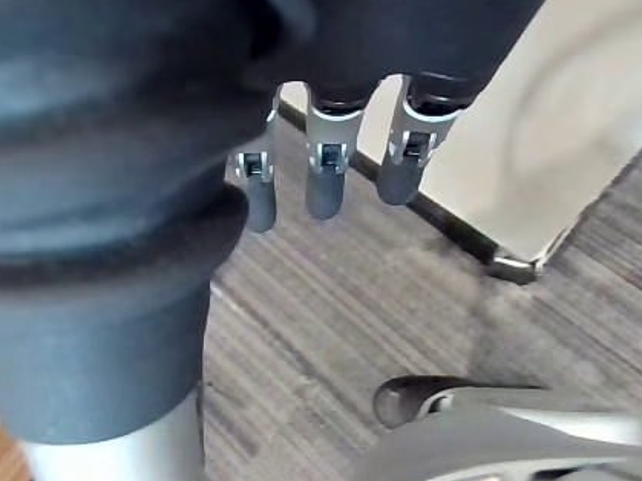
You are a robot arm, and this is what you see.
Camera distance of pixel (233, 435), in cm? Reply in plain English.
Looking through the camera, pixel (233, 435) is about 55.9 cm away.
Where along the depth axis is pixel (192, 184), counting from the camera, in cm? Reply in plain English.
From the lens, pixel (192, 184) is about 5.9 cm away.
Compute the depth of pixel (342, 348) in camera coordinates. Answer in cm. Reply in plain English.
Along the camera's viewing axis, pixel (342, 348) is 56.0 cm out.
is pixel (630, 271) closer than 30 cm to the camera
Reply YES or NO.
NO
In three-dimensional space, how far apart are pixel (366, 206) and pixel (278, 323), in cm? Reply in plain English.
The estimated distance from pixel (278, 323) to pixel (366, 206) is 18.6 cm.
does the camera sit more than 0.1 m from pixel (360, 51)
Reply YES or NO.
NO
